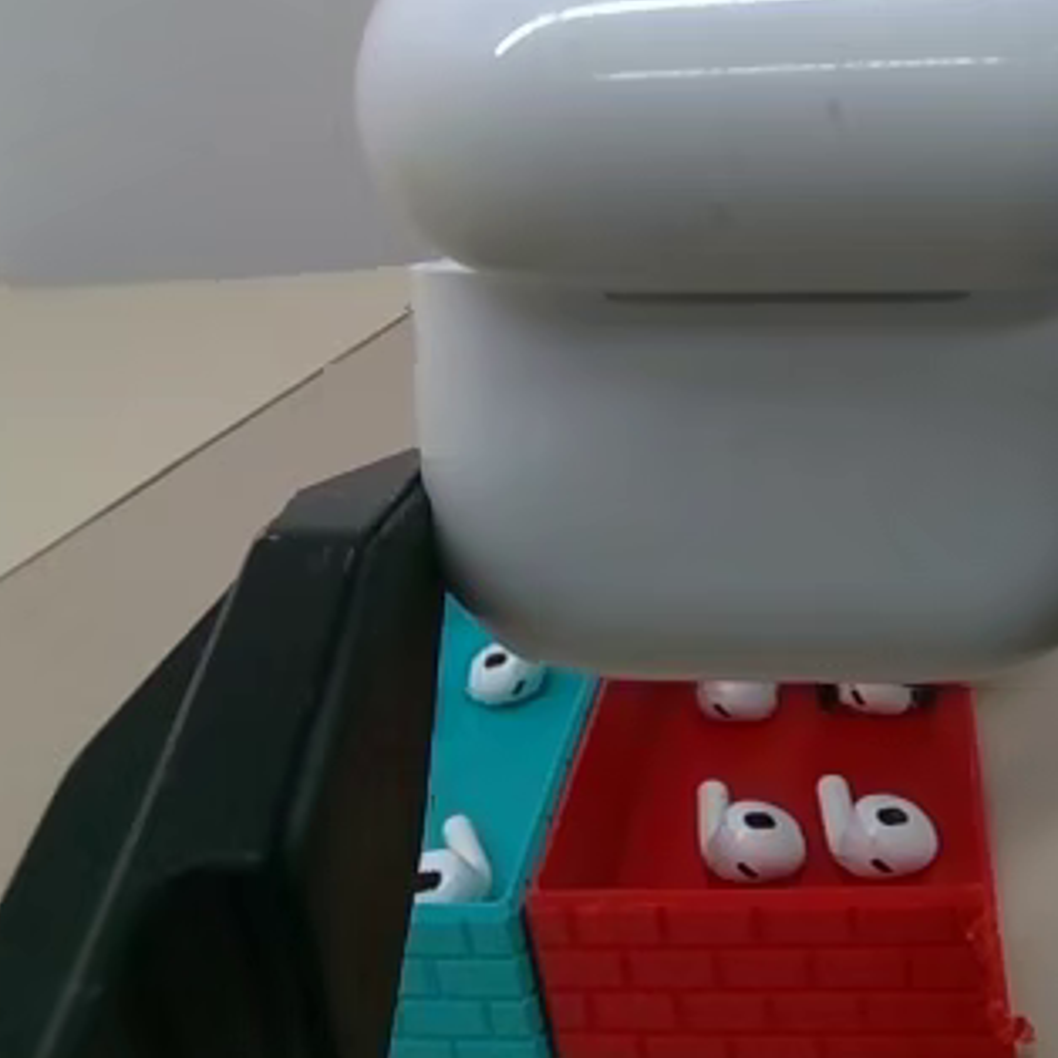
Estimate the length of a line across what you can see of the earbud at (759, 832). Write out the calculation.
Physical span ≈ 1.9 cm
Endpoints: (699, 832), (800, 832)
Apparent span = 800 − 699 = 101 px
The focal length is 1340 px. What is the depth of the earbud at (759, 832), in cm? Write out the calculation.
Distance = focal length × physical span ÷ apparent span = 1340 × 1.9 ÷ 101 = 25.2 cm
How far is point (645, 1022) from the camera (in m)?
0.204
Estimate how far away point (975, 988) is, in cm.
19.2
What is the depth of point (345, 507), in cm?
8.7
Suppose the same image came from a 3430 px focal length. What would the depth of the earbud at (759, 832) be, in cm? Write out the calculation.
Distance = focal length × physical span ÷ apparent span = 3430 × 1.9 ÷ 101 = 64.5 cm
